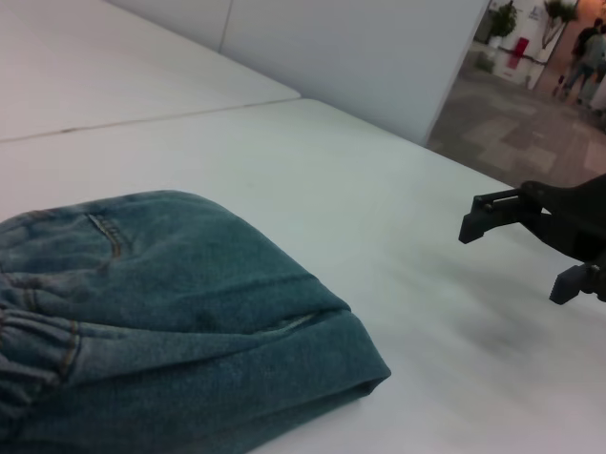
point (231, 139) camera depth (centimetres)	64.2
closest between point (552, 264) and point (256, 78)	point (552, 264)
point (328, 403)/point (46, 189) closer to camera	point (328, 403)
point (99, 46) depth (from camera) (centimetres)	80.6
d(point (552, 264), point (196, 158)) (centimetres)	37.4
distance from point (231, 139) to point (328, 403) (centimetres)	39.3
